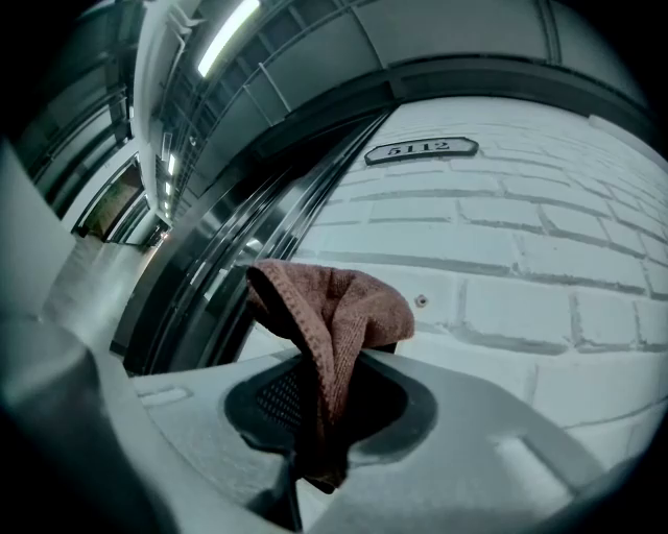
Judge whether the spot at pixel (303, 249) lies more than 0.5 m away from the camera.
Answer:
No.
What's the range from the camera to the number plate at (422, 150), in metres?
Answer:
0.278 m.
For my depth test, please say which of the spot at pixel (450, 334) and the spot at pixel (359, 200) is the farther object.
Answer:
The spot at pixel (359, 200).
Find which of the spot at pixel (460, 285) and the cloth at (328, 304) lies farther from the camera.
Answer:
The spot at pixel (460, 285).
